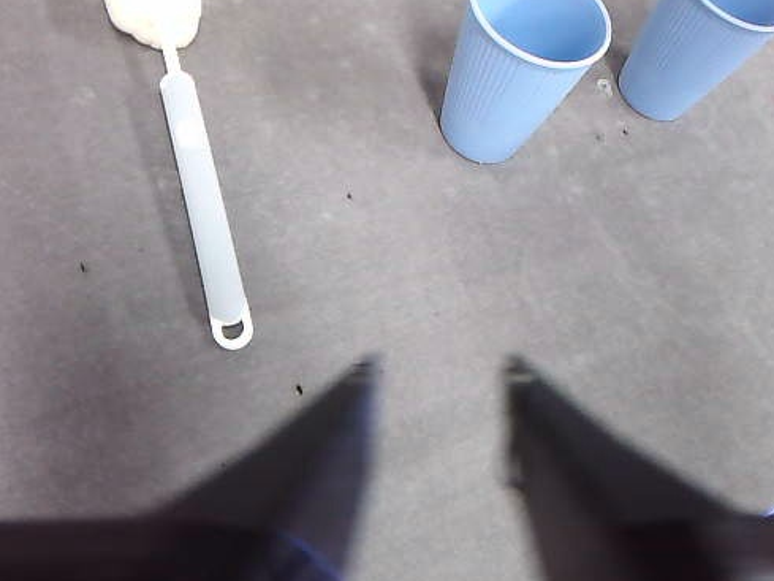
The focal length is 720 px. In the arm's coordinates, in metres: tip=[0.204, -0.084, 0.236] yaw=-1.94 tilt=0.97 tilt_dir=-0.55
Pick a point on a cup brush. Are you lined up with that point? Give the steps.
Cup brush: at (182, 124)
Spot straight below the gripper: (309, 579)
Error right in the image ≈ -0.093 m
Error up in the image ≈ 0.219 m
Image right, in the arm's axes = (cos(yaw), sin(yaw)) = (cos(-1.94), sin(-1.94)) = (-0.361, -0.933)
Image up, in the arm's axes = (-sin(yaw), cos(yaw)) = (0.933, -0.361)
Move = error right · image right + error up · image up = -0.093 · (-0.361, -0.933) + 0.219 · (0.933, -0.361) = (0.238, 0.008) m
Target = tip + move = (0.204, -0.084) + (0.238, 0.008) = (0.442, -0.076) m
Length of the move = √(0.238² + 0.008²) = 0.238 m
Lined up (within 0.02 m)? 0.238 ≥ 0.02, so no
